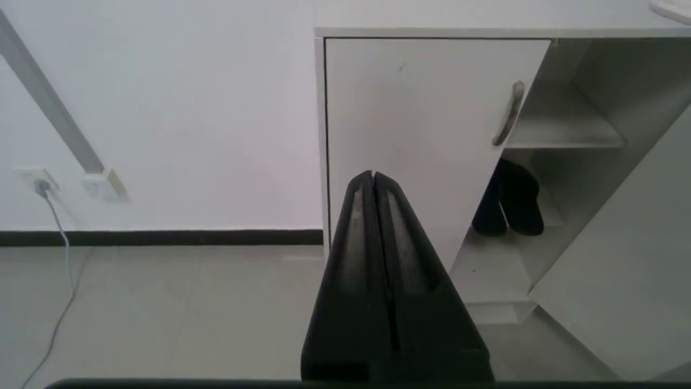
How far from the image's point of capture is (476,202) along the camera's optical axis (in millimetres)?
615

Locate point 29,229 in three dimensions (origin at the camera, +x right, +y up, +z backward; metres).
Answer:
(-1.020, -0.102, -1.133)

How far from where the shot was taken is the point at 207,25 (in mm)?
681

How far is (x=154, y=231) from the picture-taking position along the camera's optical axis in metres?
1.132

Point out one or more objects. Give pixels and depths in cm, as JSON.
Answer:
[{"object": "cabinet", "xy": [433, 108], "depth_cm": 45.9}, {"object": "metal handle", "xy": [511, 115], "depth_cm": 46.8}]

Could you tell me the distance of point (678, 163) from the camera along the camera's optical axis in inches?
21.29

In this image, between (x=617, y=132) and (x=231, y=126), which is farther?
(x=231, y=126)

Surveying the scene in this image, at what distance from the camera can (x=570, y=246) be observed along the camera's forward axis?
75.3 cm

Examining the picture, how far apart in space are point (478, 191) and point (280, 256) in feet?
2.455

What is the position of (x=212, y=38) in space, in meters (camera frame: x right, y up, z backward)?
(-0.262, 0.319, -0.698)

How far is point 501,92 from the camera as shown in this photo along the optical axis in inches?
17.71

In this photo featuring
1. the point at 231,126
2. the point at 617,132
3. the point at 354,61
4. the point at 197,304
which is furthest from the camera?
the point at 197,304

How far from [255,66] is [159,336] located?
79.5 centimetres

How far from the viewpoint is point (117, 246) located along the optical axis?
1.183 m

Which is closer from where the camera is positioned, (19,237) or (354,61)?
(354,61)

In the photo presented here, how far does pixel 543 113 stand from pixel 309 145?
52.0cm

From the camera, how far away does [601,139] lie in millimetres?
626

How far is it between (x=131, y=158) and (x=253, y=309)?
539 mm
